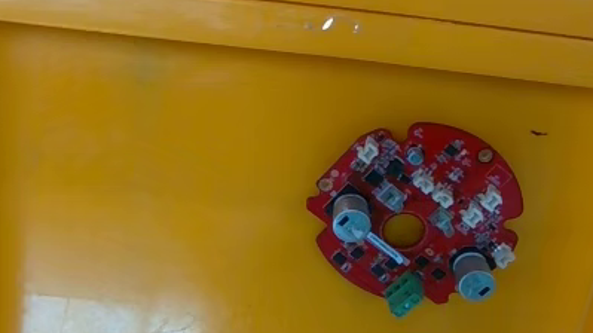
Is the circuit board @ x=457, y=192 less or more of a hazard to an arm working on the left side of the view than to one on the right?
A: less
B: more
A
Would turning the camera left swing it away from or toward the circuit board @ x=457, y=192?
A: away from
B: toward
A
